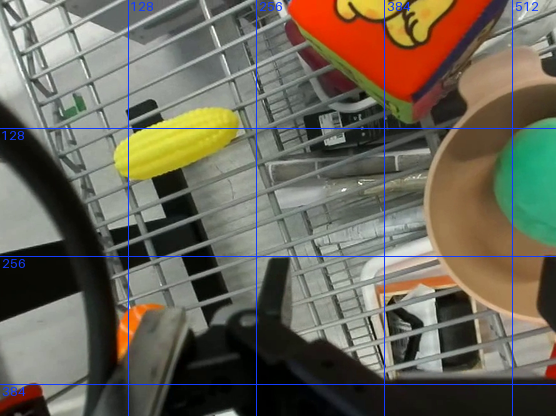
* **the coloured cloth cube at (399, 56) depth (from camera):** 21 centimeters
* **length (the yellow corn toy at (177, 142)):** 9 centimeters
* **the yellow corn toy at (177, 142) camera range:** 29 centimeters
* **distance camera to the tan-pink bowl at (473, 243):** 28 centimeters
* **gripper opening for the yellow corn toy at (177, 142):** 3 centimeters
